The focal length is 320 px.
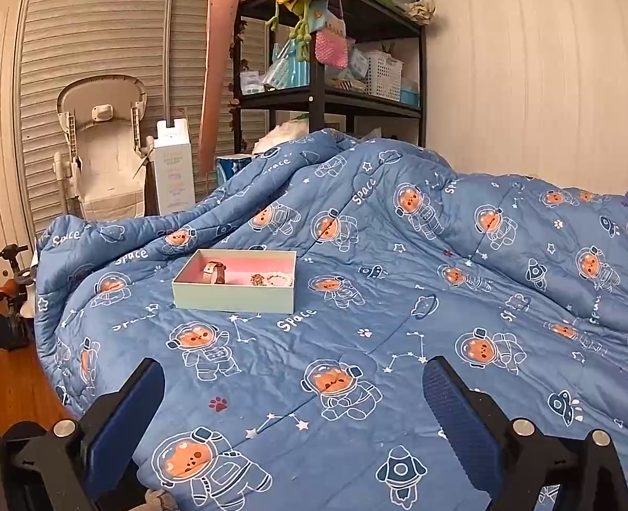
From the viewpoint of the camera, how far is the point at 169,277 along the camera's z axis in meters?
0.587

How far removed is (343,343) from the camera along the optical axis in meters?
0.442

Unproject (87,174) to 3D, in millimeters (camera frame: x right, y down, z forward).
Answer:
(-1114, -416, 1281)

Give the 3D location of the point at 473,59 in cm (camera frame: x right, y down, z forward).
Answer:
(76.7, -92.6, 118.8)

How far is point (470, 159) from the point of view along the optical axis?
54.37 inches

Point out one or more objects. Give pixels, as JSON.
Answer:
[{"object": "tan-strapped watch", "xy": [215, 271]}]

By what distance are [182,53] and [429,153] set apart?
156.1 cm

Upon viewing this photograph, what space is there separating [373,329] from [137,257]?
489mm

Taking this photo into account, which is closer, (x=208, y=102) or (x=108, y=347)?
(x=108, y=347)

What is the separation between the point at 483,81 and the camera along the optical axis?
1199 millimetres

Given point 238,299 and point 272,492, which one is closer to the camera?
point 272,492

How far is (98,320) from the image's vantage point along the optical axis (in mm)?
429

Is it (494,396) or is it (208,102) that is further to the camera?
(208,102)

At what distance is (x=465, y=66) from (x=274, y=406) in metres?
1.605

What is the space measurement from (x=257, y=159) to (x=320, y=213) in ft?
0.902

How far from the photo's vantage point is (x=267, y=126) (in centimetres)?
215.3

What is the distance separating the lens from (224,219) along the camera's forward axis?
0.710 meters

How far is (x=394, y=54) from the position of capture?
1.449 metres
